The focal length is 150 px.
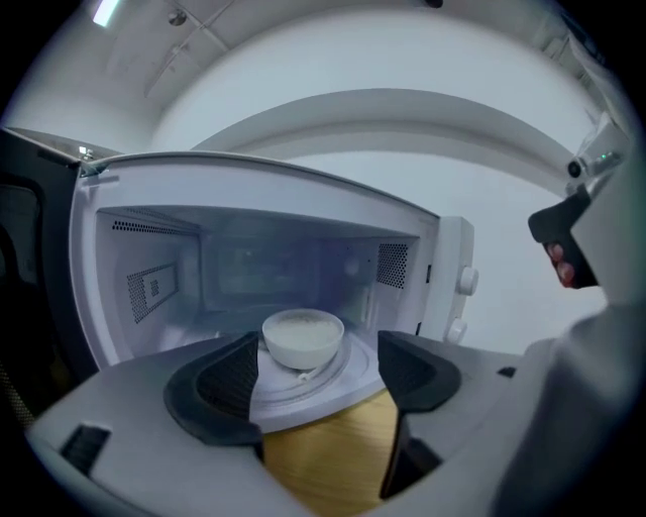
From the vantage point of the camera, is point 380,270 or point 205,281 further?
point 205,281

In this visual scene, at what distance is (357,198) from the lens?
112mm

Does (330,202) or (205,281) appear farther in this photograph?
(205,281)

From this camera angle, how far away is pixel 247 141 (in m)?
0.660

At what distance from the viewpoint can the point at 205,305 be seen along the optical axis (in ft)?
0.903

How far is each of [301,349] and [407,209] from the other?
6.90 inches

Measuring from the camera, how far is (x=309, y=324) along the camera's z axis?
20.1 cm

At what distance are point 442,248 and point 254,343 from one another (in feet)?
0.723

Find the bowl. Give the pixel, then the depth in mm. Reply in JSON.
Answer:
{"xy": [301, 338], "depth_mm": 170}

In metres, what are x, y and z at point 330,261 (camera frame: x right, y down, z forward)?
(0.016, 0.006, 0.344)

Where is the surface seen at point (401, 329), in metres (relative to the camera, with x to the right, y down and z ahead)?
(0.102, 0.094, 0.176)

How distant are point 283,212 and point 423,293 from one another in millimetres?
189

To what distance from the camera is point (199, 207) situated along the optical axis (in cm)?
7.2

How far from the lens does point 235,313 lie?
29.2 cm

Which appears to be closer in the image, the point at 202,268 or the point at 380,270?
the point at 380,270

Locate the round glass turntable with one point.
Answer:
(326,375)

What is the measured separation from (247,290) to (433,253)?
368mm

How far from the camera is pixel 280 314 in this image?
207 millimetres

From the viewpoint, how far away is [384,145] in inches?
19.21
